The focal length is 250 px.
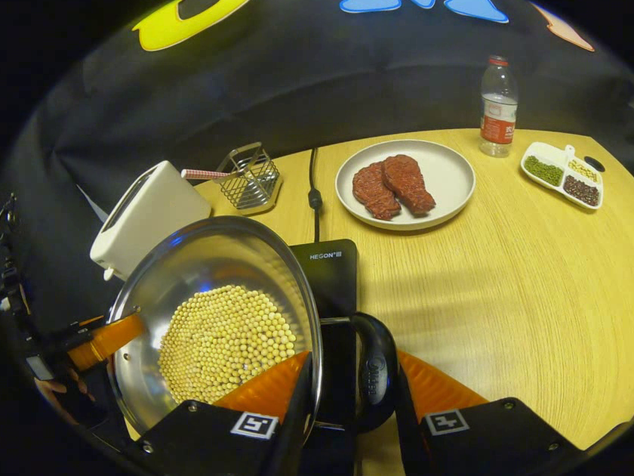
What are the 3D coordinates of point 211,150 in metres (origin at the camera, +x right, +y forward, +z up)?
(-0.251, 0.498, 0.233)

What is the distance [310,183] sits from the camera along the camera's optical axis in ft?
1.35

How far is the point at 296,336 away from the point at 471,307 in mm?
179

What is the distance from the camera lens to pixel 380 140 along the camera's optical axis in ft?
1.53

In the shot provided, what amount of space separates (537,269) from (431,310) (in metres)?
0.15

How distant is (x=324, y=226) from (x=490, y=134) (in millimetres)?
339

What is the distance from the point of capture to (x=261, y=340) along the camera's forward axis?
193 mm

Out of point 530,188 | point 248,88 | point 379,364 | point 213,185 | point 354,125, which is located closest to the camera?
point 379,364

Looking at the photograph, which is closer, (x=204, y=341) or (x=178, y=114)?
(x=204, y=341)

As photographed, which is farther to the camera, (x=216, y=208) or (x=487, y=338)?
(x=216, y=208)

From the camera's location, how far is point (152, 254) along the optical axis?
0.768 ft

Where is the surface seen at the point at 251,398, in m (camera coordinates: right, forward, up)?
(-0.032, 0.082, -0.078)

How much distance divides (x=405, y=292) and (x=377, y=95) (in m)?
0.42

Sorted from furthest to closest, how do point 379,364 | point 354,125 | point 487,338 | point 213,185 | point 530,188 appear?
1. point 213,185
2. point 354,125
3. point 530,188
4. point 487,338
5. point 379,364

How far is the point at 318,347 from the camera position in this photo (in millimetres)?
119

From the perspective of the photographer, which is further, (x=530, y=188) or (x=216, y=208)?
(x=216, y=208)

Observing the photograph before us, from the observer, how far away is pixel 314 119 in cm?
45.8

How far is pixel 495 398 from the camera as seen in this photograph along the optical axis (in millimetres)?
131

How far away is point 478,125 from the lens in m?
0.40

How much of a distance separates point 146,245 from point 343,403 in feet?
1.05

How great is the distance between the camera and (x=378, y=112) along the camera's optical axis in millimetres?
430

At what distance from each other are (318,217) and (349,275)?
0.489 ft

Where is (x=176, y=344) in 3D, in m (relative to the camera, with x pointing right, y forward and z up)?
(-0.163, 0.214, -0.130)
